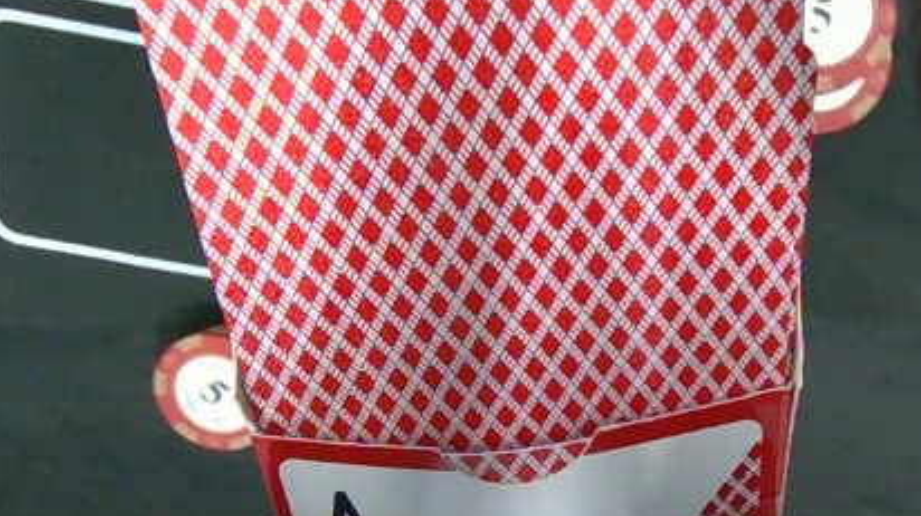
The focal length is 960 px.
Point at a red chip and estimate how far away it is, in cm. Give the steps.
Position in the image: (195, 376)
Endpoints: (185, 339), (210, 448)
Size in the image = sqrt((210 - 185)^2 + (448 - 339)^2) = 112 px
True size ≈ 3.7 cm
Depth = focal length * true size / size in the image = 960 * 3.7 / 112 = 31.7 cm
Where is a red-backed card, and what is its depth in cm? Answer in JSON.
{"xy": [486, 74], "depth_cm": 9.2}
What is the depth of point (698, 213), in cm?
10.1
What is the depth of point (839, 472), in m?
0.329
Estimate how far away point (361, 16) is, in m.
0.089
